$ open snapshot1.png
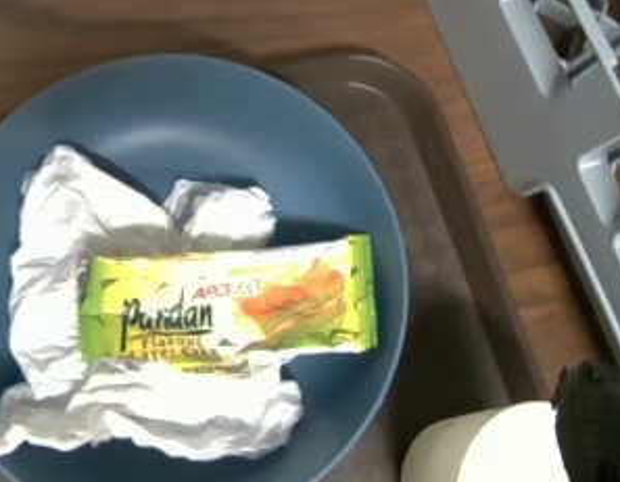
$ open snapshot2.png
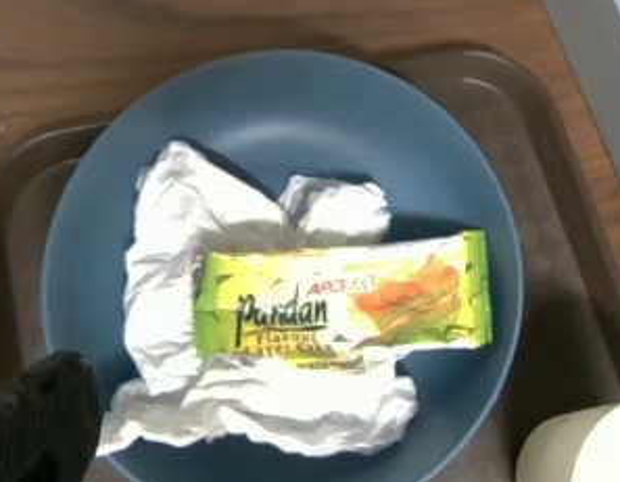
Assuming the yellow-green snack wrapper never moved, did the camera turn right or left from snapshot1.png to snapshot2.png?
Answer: Left
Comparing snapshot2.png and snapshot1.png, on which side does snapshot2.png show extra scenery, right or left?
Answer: Left
